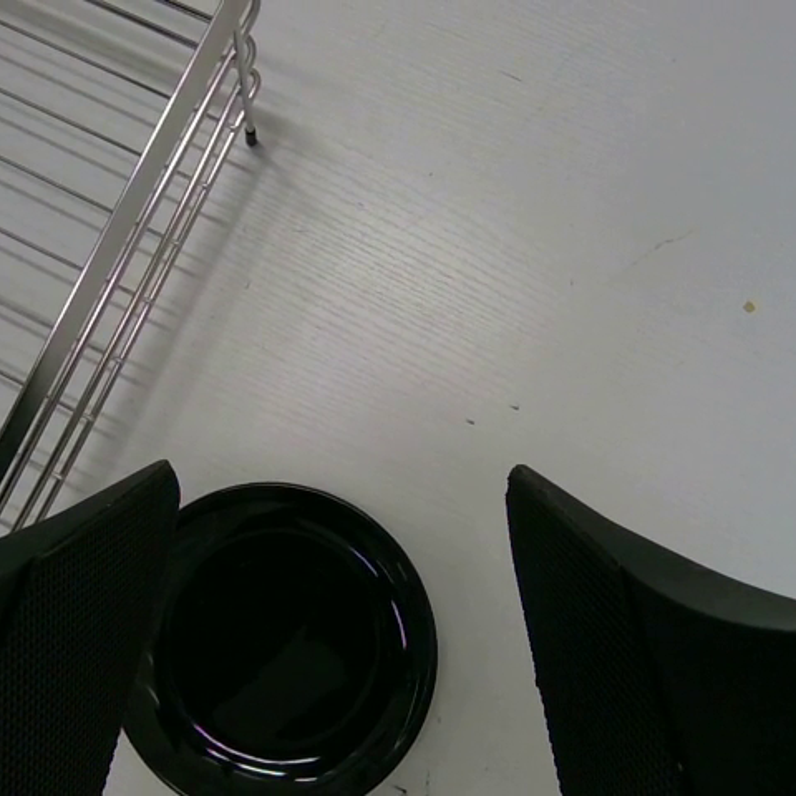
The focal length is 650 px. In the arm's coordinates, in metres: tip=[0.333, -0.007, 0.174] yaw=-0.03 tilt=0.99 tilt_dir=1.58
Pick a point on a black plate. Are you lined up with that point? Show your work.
Black plate: pixel (286, 679)
Going straight down, the gripper lands at: (372, 477)
Offset right in the picture ≈ -0.038 m
Offset up in the picture ≈ -0.093 m
Picture right, in the arm's axes = (cos(yaw), sin(yaw)) = (cos(-0.03), sin(-0.03)) = (1.000, -0.030)
Picture up, in the arm's axes = (-sin(yaw), cos(yaw)) = (0.030, 1.000)
Move = offset right × picture right + offset up × picture up = -0.038 × (1.000, -0.030) + (-0.093) × (0.030, 1.000) = (-0.041, -0.092) m
Goal = tip + move = (0.333, -0.007) + (-0.041, -0.092) = (0.292, -0.099) m
Length of the move = √((-0.041)² + (-0.092)²) = 0.101 m
Lined up (within 0.02 m)? 0.101 ≥ 0.02, so no
